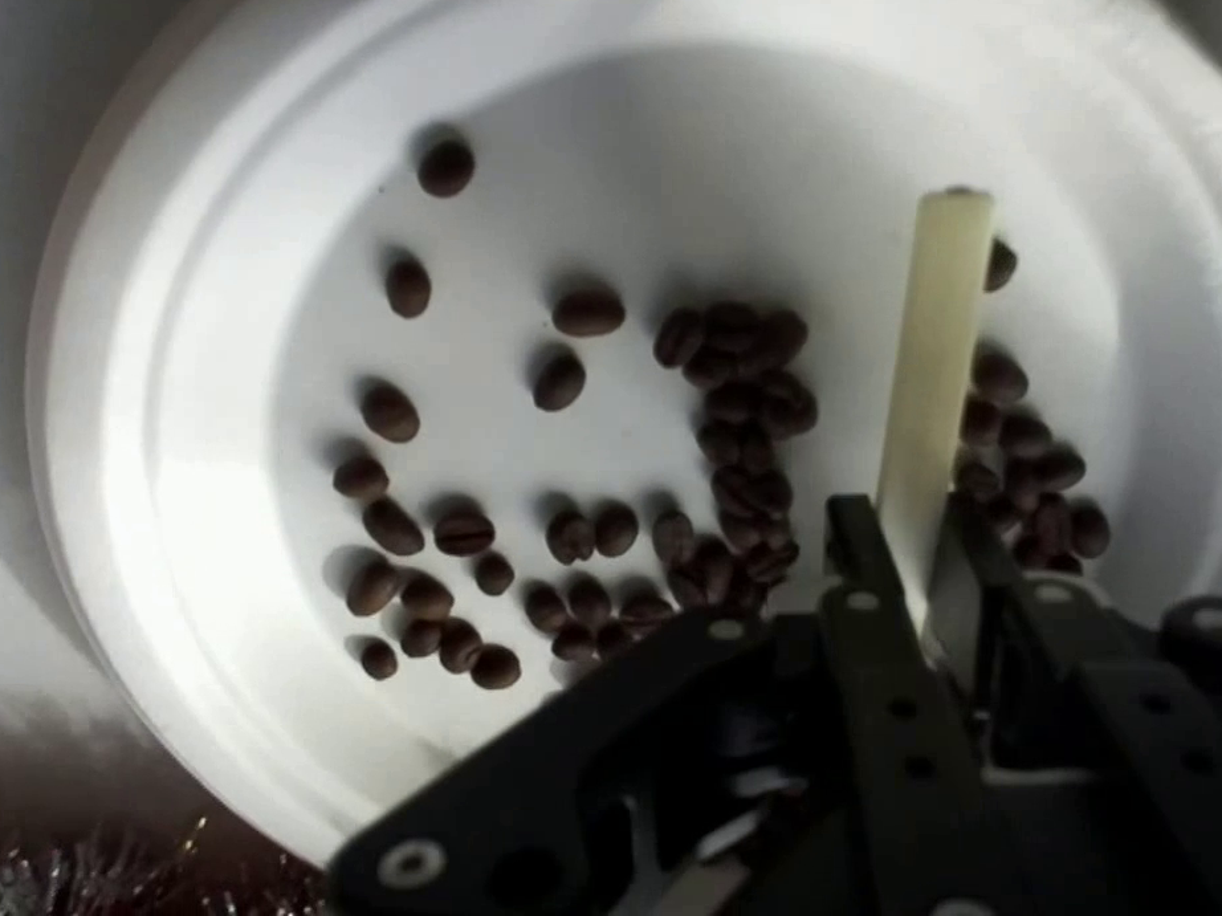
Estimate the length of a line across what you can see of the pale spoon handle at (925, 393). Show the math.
True span ~ 1.1 cm
Edges: (893, 388), (965, 399)
Apparent span = sqrt((965 - 893)**2 + (399 - 388)**2) = 73 px
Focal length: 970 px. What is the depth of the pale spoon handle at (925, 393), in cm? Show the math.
Depth = focal length * true span / apparent span = 970 * 1.1 / 73 = 14.6 cm
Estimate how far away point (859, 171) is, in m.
0.161
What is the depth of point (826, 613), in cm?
12.7
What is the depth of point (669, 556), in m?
0.190
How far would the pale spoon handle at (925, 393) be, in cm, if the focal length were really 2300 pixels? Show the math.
Depth = focal length * true span / apparent span = 2300 * 1.1 / 73 = 34.7 cm
